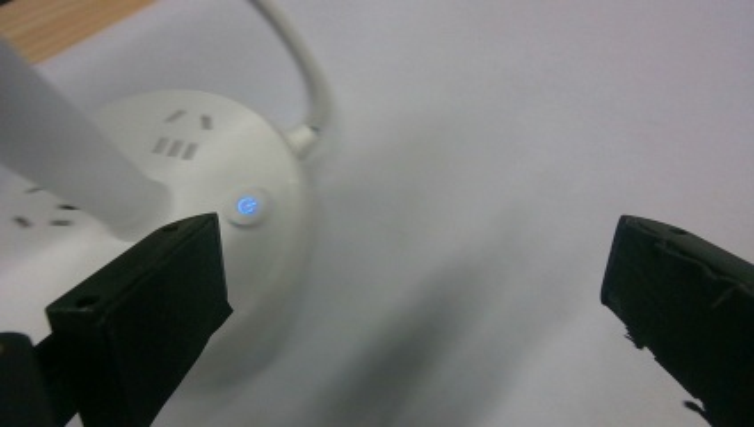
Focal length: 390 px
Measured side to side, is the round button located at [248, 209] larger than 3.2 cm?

no

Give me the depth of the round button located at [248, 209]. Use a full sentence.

The distance between the camera and the round button located at [248, 209] comes out to 14.1 cm.

